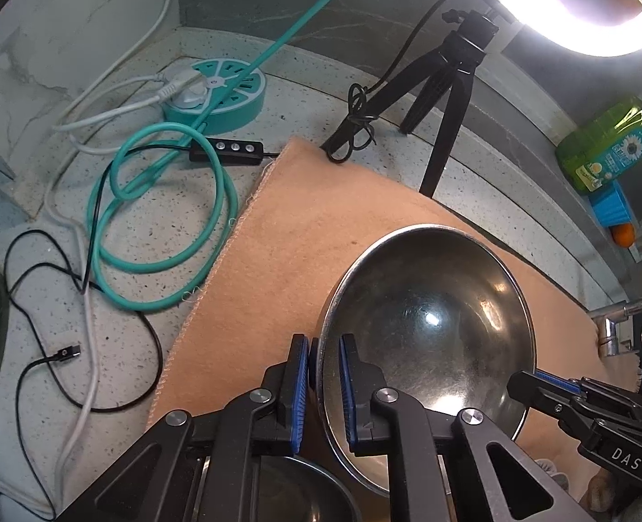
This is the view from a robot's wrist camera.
<question>What distance separates the spot at pixel (497, 401) from the camera (centimetres)? Number only.</question>
<answer>13.1</answer>
<question>Estimate depth: the spot at pixel (183, 60). (Unit: centimetres) Number only.</question>
<answer>28.0</answer>
<question>how far away is the spot at pixel (204, 339) from the camera in this shot
(Unit: centimetres) Number only.</question>
<answer>14.8</answer>
<question>dist the spot at pixel (266, 52) to the spot at pixel (204, 339) (centimetres)? Number only.</question>
<answer>22.8</answer>
<question>Where along the depth axis is the spot at pixel (504, 248), counting from the camera (centimetres)? Number only.</question>
<answer>30.5</answer>
<question>Find the distance between the spot at pixel (303, 317) and the camera. (Unit: centimetres) Number only.</question>
<answer>17.4</answer>
